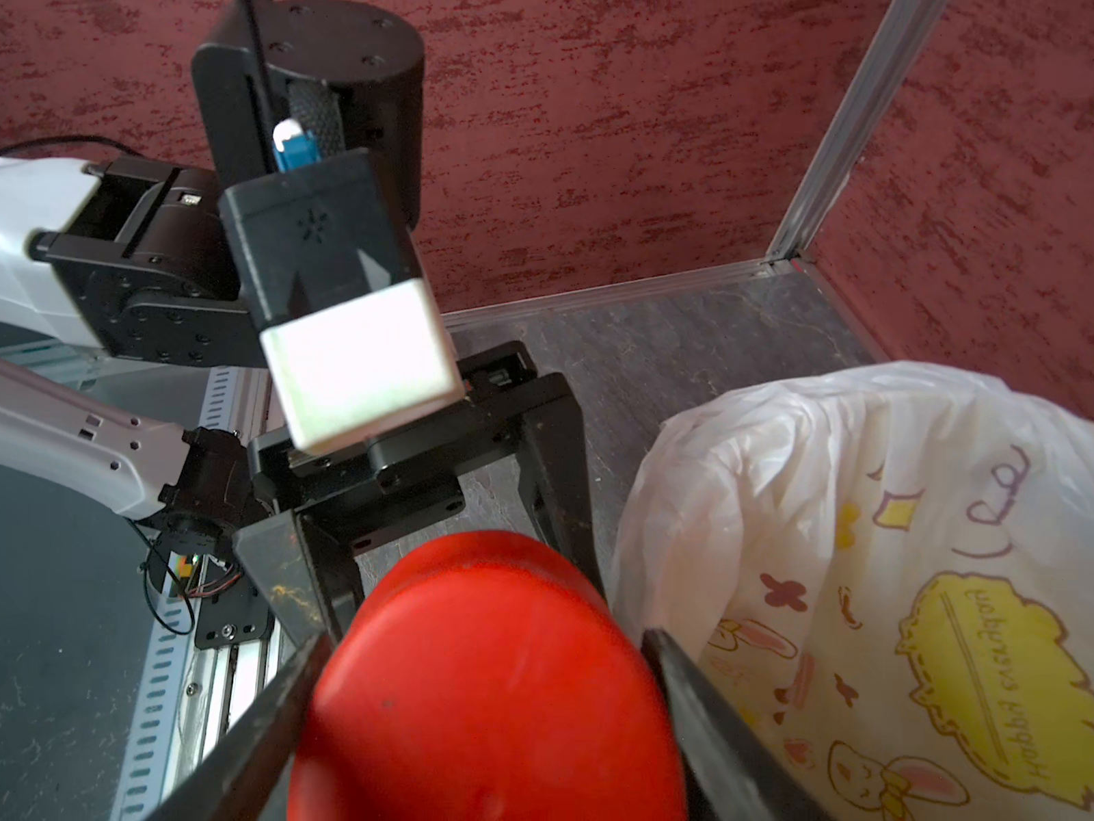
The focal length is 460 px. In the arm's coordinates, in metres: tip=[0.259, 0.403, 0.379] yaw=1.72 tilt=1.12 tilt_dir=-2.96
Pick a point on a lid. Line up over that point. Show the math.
Lid: at (492, 695)
Where the gripper would land: (482, 664)
Error right in the picture ≈ 0.003 m
Error up in the picture ≈ -0.009 m
Picture right, in the arm's axes = (cos(yaw), sin(yaw)) = (cos(1.72), sin(1.72)) = (-0.149, 0.989)
Picture up, in the arm's axes = (-sin(yaw), cos(yaw)) = (-0.989, -0.149)
Move = error right × picture right + error up × picture up = 0.003 × (-0.149, 0.989) + (-0.009) × (-0.989, -0.149) = (0.008, 0.004) m
Goal = tip + move = (0.259, 0.403) + (0.008, 0.004) = (0.267, 0.407) m
Length of the move = √(0.008² + 0.004²) = 0.009 m
Lined up to begin with (within 0.02 m)? 0.009 < 0.02, so yes
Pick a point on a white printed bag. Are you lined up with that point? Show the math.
White printed bag: at (896, 569)
Where the gripper would land: (482, 664)
Error right in the picture ≈ 0.194 m
Error up in the picture ≈ 0.061 m
Picture right, in the arm's axes = (cos(yaw), sin(yaw)) = (cos(1.72), sin(1.72)) = (-0.149, 0.989)
Picture up, in the arm's axes = (-sin(yaw), cos(yaw)) = (-0.989, -0.149)
Move = error right × picture right + error up × picture up = 0.194 × (-0.149, 0.989) + 0.061 × (-0.989, -0.149) = (-0.089, 0.183) m
Goal = tip + move = (0.259, 0.403) + (-0.089, 0.183) = (0.170, 0.586) m
Length of the move = √((-0.089)² + 0.183²) = 0.203 m
Lined up (within 0.02 m)? 0.203 ≥ 0.02, so no
